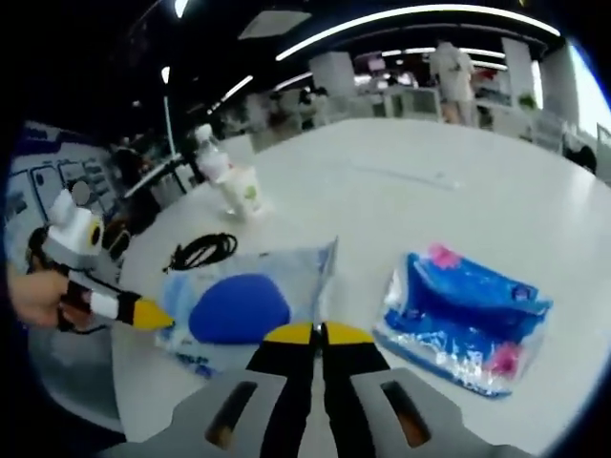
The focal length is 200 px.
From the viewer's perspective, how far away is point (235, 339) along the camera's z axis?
14.2cm

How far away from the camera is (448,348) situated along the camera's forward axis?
0.102 m

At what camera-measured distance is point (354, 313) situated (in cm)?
15.7

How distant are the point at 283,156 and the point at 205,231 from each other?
0.387 meters

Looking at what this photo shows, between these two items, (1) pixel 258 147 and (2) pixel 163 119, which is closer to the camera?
(2) pixel 163 119

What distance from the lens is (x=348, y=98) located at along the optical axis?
2794 millimetres

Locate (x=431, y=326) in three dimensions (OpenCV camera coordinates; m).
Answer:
(0.086, 0.069, 0.119)

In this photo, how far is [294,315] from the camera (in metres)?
0.155

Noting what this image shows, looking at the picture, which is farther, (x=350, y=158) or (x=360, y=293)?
(x=350, y=158)

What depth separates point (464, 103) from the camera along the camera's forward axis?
4.698 ft

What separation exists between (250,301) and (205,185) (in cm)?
61.9

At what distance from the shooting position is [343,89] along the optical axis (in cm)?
386.5

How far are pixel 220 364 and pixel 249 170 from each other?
261 millimetres

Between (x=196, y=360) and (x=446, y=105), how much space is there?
256.4 centimetres

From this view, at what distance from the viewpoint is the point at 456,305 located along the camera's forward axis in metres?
0.110

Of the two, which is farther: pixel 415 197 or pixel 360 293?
pixel 415 197

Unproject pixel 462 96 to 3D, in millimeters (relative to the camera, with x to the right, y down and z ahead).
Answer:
(1602, -1479, 1372)

